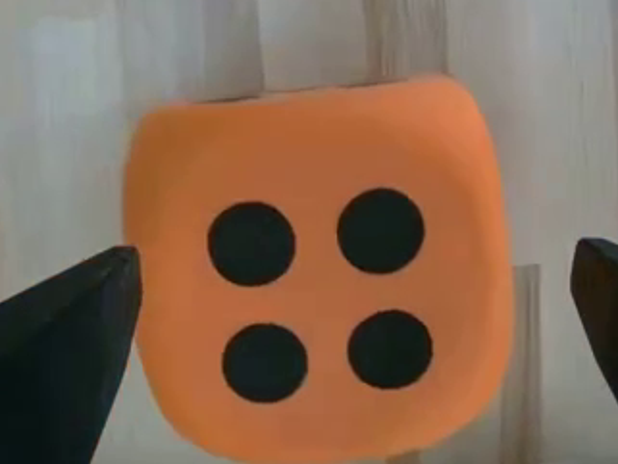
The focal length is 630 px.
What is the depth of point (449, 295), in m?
0.125
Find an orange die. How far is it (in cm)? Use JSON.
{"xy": [312, 201], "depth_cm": 12.1}
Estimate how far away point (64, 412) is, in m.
0.080
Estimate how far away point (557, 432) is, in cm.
21.7
